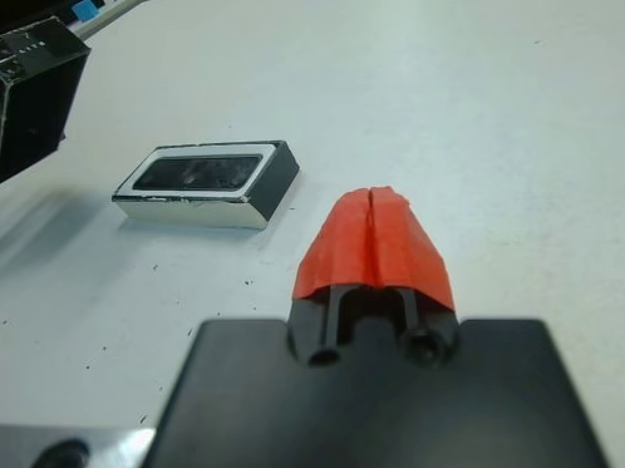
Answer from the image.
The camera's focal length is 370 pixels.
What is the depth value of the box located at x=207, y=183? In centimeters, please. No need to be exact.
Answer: 20 cm.
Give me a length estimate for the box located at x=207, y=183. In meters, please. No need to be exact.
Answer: 0.11 m.
